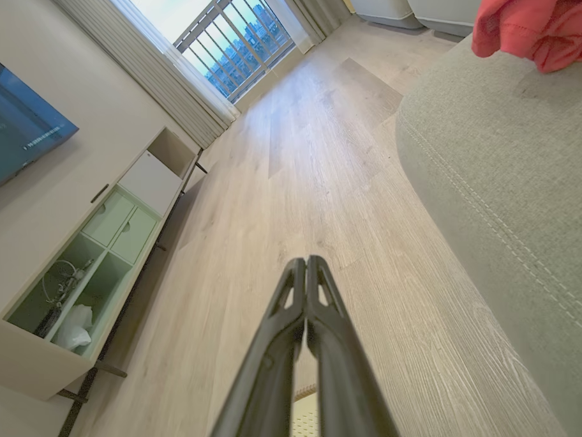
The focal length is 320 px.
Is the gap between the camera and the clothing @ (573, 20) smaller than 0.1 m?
no
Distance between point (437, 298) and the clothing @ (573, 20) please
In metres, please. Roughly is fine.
Just about 0.50 m.
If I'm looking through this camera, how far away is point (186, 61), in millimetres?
Its depth is about 3510 mm.
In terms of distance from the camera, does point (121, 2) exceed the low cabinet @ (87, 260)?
yes
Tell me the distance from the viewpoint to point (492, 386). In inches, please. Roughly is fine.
Estimated at 18 in.
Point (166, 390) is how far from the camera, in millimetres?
I'd estimate 1042 mm.
